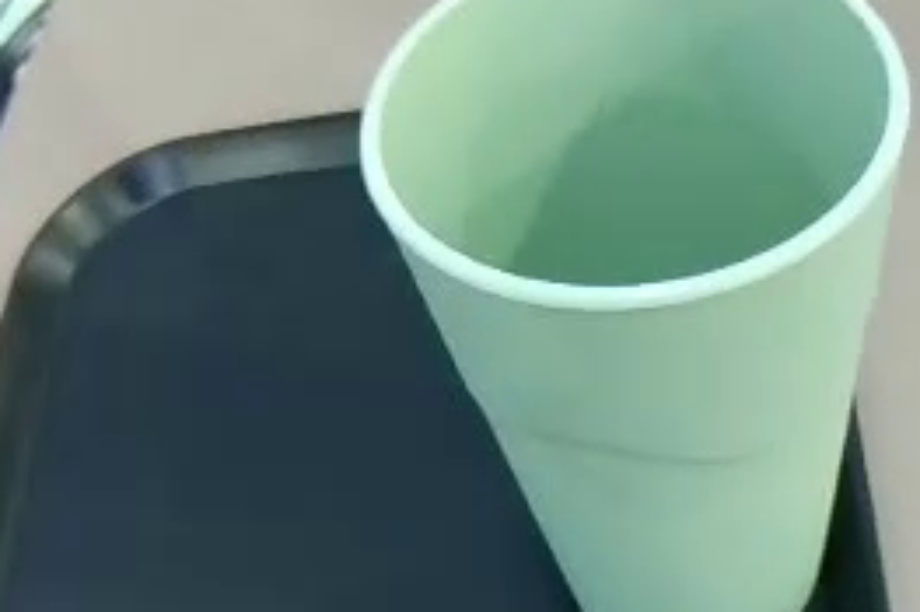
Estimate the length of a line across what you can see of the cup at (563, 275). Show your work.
Real size ≈ 7.6 cm
Endpoints: (397, 244), (861, 331)
Size in the image = √((861 − 397)² + (331 − 244)²) = 472 px
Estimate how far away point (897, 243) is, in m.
0.38
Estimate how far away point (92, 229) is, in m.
0.41
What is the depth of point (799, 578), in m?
0.29
